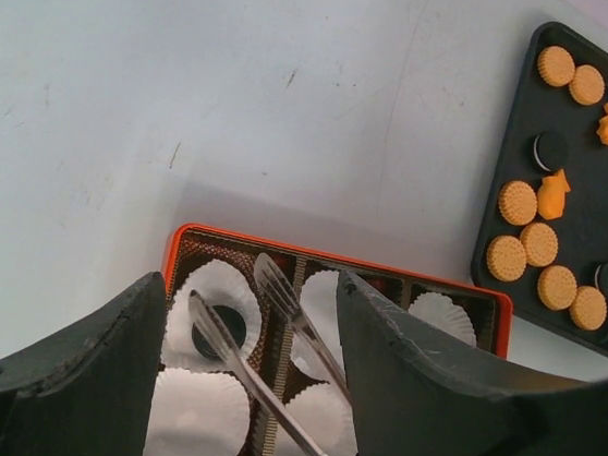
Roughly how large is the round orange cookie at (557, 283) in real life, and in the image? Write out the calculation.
Actual span ~ 4.9 cm
Opposite edges: (557, 265), (557, 310)
Apparent span = 310 - 265 = 45 px
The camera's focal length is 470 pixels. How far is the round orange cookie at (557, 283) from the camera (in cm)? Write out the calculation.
Distance from the camera = focal length * actual span / apparent span = 470 * 4.9 / 45 = 51.2 cm
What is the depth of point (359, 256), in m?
0.458
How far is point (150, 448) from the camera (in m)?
0.365
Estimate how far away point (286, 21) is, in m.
0.460
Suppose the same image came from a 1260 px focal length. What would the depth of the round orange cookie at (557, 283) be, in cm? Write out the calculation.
Distance from the camera = focal length * actual span / apparent span = 1260 * 4.9 / 45 = 137.2 cm
